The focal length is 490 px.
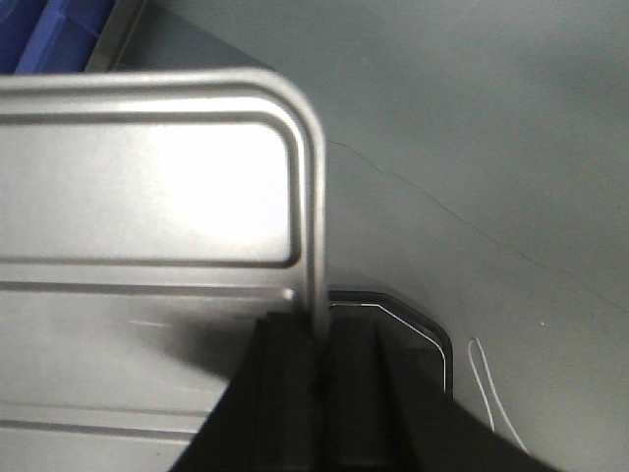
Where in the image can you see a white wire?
(491,383)

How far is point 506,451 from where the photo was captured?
65 mm

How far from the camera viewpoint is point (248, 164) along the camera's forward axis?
11.1 centimetres

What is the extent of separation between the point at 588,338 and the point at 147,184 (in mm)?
1023

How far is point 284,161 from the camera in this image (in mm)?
110

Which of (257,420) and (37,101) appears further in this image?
(37,101)

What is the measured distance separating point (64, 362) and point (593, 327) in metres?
1.018

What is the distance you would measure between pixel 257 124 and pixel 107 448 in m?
0.105

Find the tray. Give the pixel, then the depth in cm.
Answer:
(148, 197), 11.5 cm

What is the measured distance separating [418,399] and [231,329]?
5.8 cm

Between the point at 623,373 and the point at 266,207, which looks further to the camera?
the point at 623,373

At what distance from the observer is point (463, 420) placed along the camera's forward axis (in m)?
0.072

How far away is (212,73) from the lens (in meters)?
0.101

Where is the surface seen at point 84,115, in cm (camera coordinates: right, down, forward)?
(-5.2, -2.4, 11.1)

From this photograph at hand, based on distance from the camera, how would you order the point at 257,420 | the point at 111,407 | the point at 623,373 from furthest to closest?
the point at 623,373
the point at 111,407
the point at 257,420

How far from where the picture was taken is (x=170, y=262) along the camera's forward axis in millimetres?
118

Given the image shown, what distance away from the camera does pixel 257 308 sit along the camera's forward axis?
11.9 cm

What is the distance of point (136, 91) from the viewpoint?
0.105 m

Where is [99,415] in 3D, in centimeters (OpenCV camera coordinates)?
(-6.0, 5.5, 13.7)
